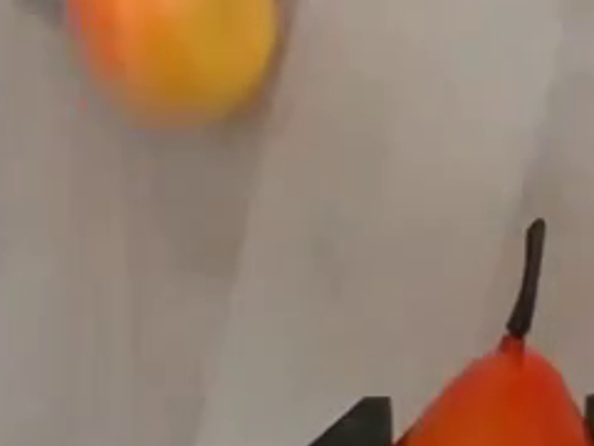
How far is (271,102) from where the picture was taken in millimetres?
148

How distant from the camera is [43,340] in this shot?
0.156m

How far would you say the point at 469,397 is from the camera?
0.095 metres

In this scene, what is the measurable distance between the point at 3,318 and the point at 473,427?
100 millimetres

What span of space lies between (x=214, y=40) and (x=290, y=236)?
0.039 metres

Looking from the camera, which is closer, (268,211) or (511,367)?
(511,367)

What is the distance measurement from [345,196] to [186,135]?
0.100ft

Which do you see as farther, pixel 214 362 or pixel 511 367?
pixel 214 362

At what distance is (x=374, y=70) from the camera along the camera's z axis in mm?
145

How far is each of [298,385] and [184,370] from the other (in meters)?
0.021

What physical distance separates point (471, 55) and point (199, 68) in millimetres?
48

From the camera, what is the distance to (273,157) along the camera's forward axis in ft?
0.486

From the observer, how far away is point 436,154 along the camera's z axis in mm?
144

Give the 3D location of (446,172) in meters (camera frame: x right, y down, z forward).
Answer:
(0.027, -0.009, 0.144)

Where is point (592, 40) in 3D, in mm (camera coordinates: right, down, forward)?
(52, -32, 139)

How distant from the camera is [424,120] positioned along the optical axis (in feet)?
0.472

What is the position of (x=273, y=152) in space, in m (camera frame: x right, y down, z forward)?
(-0.004, -0.012, 0.148)

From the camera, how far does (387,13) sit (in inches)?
5.66

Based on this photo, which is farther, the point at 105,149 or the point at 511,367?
the point at 105,149

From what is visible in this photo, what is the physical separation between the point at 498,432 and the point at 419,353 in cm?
5.8

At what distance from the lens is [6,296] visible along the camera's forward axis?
0.514 ft
